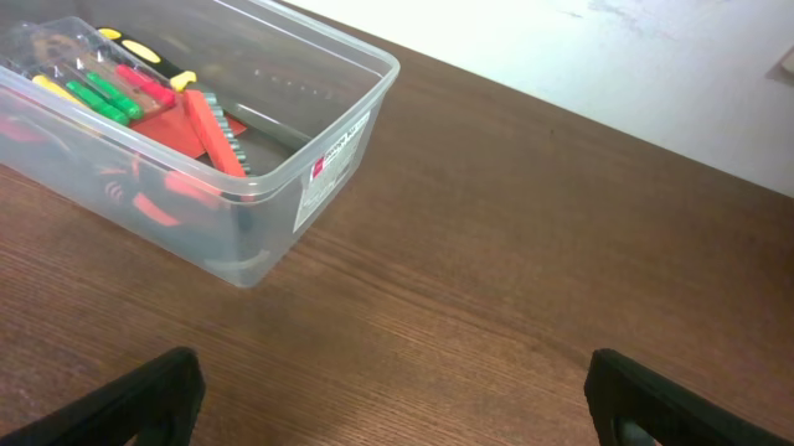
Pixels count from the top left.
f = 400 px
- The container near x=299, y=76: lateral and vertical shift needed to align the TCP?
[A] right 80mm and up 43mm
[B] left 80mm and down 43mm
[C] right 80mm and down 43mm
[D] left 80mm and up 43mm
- D
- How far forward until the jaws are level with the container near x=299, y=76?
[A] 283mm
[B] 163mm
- A
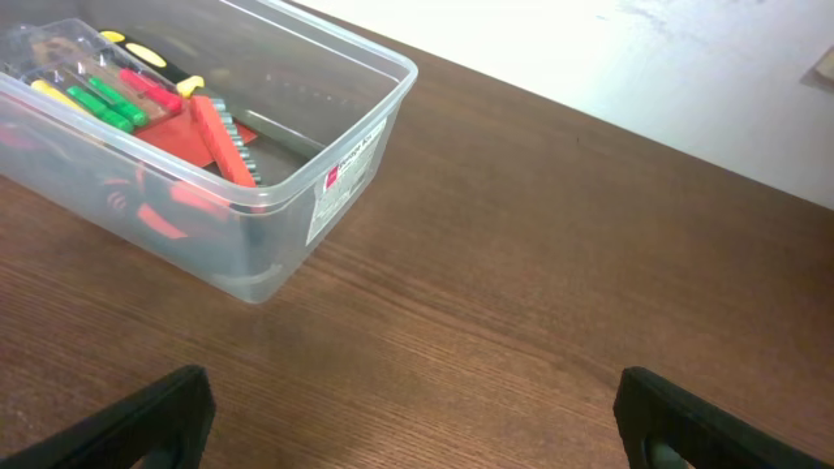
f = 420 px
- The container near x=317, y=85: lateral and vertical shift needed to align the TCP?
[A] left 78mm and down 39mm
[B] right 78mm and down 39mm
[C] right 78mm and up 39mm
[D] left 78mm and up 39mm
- D
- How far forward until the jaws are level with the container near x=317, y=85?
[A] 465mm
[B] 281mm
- B
